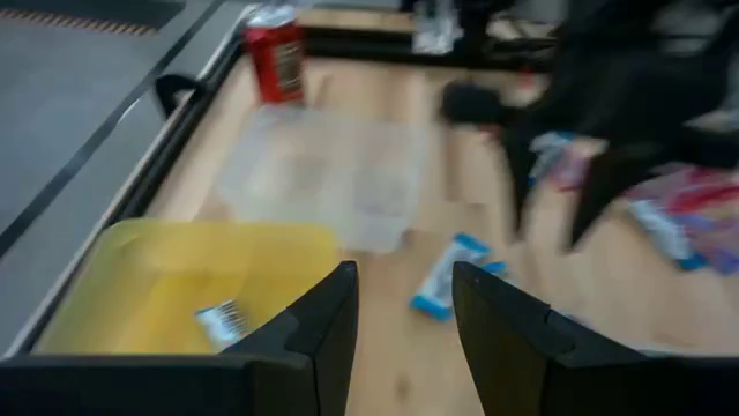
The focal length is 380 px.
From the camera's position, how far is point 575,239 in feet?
0.86

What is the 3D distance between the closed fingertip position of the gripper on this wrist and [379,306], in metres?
0.23

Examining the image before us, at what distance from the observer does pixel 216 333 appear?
0.960 ft

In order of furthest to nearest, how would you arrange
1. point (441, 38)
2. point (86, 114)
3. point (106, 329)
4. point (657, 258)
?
point (86, 114), point (441, 38), point (657, 258), point (106, 329)

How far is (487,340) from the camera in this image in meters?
0.08

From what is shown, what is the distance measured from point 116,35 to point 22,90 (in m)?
0.66

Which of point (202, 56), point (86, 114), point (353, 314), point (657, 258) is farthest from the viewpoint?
point (202, 56)

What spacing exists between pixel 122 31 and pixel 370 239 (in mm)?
2842

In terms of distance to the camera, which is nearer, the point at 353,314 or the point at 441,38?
the point at 353,314

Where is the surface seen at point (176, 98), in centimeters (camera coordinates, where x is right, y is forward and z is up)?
(-26.6, 50.2, 15.2)

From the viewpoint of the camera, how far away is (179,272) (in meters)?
0.35

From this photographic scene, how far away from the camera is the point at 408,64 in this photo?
59.5 cm

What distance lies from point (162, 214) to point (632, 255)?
1.593ft

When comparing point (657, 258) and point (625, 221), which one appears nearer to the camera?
point (657, 258)

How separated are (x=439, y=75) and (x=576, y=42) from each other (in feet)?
1.22

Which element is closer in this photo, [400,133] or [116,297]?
[116,297]

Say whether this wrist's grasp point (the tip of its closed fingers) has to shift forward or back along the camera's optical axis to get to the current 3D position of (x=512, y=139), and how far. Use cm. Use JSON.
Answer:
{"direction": "forward", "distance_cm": 12.8}

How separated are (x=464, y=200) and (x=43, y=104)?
2.35m

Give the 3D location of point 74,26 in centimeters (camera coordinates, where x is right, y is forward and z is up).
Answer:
(-193.2, 240.0, 120.2)

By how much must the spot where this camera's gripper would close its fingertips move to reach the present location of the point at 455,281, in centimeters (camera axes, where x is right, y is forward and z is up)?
(1.3, -0.6, 0.0)

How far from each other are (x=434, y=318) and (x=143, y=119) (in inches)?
78.07

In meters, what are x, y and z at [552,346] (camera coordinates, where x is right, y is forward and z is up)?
(0.029, 0.061, -0.022)

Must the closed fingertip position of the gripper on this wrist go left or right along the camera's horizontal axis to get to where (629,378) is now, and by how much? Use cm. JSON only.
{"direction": "right", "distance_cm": 1.9}

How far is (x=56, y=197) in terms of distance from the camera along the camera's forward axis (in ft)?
4.91

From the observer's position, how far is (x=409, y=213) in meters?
0.40

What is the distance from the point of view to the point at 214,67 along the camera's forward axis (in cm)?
53.5

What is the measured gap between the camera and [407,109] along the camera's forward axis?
1.711ft
